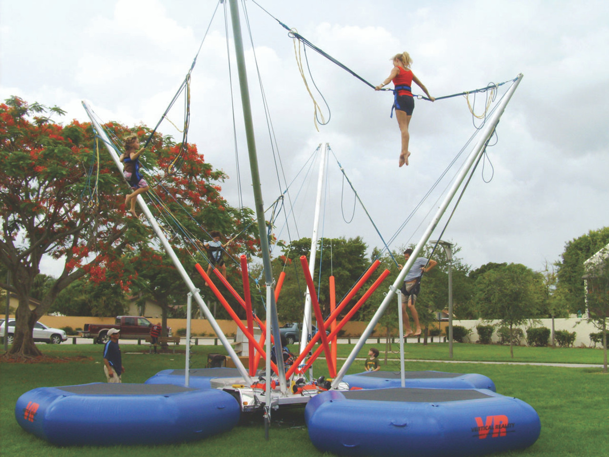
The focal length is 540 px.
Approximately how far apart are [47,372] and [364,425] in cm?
1119

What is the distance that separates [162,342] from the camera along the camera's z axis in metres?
24.5

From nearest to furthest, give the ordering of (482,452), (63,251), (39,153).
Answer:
(482,452), (39,153), (63,251)

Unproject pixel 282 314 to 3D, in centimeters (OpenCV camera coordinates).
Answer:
(-149, 594, 3691)

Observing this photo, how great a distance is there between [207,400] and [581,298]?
1360 centimetres

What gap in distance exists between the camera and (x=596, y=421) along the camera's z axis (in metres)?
8.56

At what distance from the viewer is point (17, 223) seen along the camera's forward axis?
17141 mm

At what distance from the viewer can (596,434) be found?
7.62 m

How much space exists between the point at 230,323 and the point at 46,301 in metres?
27.4

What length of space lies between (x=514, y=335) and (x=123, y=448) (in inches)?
1225

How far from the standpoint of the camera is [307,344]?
10602 mm

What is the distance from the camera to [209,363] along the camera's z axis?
14.0 metres

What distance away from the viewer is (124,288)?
634 inches

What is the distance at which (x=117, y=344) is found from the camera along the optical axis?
10.7 meters

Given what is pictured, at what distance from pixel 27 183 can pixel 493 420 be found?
1417cm

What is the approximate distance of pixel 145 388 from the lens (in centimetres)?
805

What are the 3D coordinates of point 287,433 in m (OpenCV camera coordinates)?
(-0.26, 3.14, 8.22)

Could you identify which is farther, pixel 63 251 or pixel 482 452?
pixel 63 251

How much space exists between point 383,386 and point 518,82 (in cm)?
586

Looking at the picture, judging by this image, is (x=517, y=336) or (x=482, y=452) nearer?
(x=482, y=452)

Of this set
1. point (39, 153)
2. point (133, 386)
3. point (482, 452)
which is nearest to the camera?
point (482, 452)

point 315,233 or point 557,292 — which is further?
point 557,292

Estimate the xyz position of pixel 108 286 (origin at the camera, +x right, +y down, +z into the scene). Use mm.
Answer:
(-8460, 2518, 23188)
